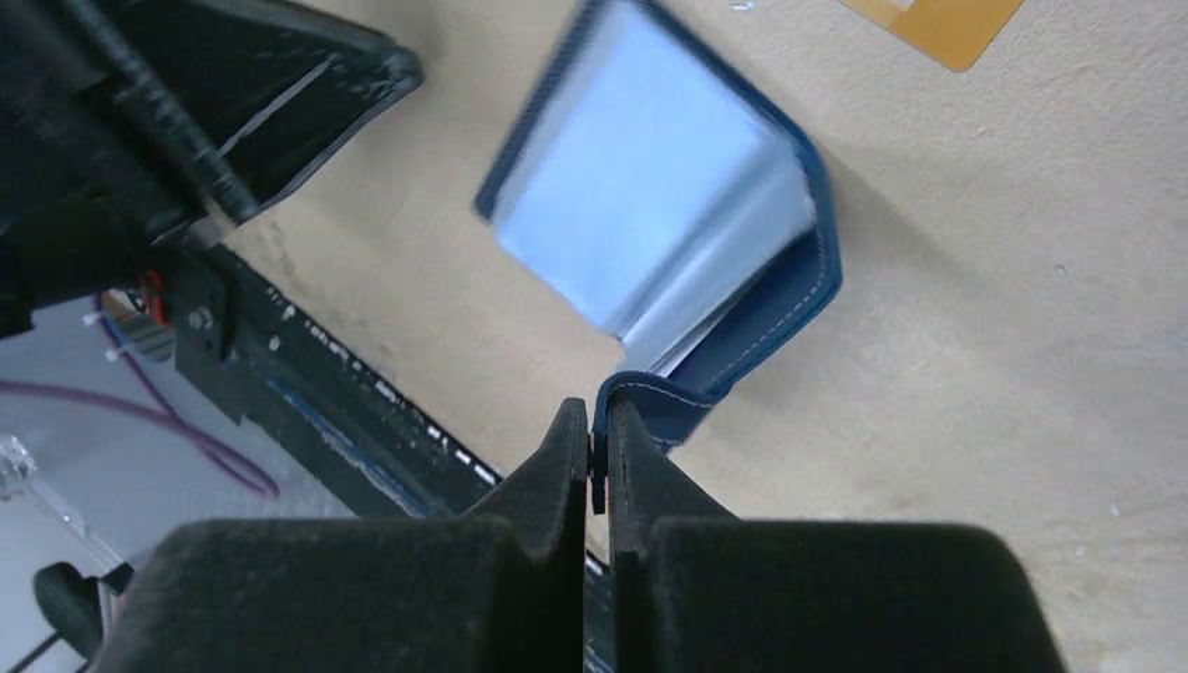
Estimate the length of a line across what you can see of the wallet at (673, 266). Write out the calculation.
Real size ≈ 12.2 cm
Opposite edges: (524, 110), (762, 359)
Size in the image = √((762 − 524)² + (359 − 110)²) = 344 px
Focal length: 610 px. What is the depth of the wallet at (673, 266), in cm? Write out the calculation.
Depth = focal length × real size ÷ size in the image = 610 × 12.2 ÷ 344 = 21.6 cm
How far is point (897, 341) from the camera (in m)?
0.196
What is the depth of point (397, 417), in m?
0.334
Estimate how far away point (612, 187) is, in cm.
20.7
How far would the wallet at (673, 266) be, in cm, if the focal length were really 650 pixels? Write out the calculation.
Depth = focal length × real size ÷ size in the image = 650 × 12.2 ÷ 344 = 23.1 cm
